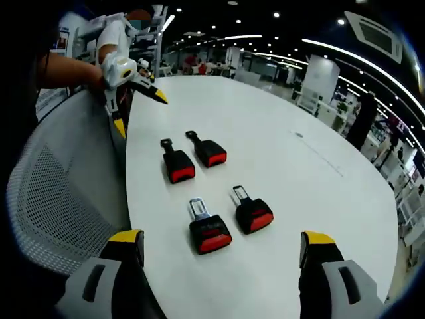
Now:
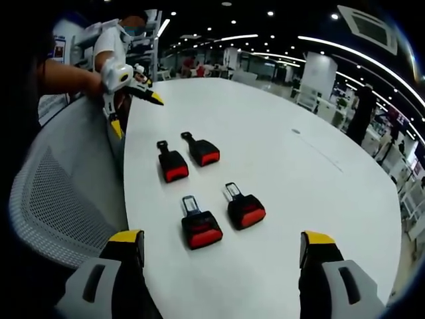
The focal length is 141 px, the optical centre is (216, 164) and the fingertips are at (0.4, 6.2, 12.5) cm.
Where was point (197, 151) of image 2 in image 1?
[203, 151]
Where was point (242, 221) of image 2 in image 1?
[251, 226]
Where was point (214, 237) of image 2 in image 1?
[224, 242]
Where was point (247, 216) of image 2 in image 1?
[256, 221]
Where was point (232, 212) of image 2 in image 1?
[241, 217]
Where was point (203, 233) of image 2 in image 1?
[213, 238]
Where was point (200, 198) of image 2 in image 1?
[207, 200]
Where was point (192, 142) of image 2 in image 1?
[198, 142]
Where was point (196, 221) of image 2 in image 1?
[205, 226]
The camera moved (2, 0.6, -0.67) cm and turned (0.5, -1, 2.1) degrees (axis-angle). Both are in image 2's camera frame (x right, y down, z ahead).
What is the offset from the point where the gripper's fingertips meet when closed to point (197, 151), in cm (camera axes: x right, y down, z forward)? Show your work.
In image 1: (203, 151)
Lens distortion: small
Corrected for the turn = (203, 151) rotated by (-0.5, 1, -2.1) degrees = (205, 153)
Disparity in x = 205 − 197 = 8 px, too small to triangulate
Depth by eye ≈ 30.9 cm
Right of the camera = (x − centre x) × depth / focal length = (197 − 216) × 30.9 / 141 = -4.2 cm
Down from the camera = (y − centre y) × depth / focal length = (151 − 164) × 30.9 / 141 = -2.8 cm
Offset = (right, down, depth) − fingertips = (-4.2, -2.8, 30.9) − (0.4, 6.2, 12.5) = (-4.6, -9.0, 18.4) cm
Would closing now pinch that exact spot? no
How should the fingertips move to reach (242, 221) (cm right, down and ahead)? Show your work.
In image 1: (251, 226)
Lens distortion: too large to triangulate
Depth by eye ≈ 20.1 cm
Right of the camera ≈ 4.0 cm
Down from the camera ≈ 8.8 cm
Offset = (right, down, depth) − fingertips = (4.0, 8.8, 20.1) − (0.4, 6.2, 12.5) = (3.6, 2.6, 7.6) cm
Would closing now pinch that exact spot? no
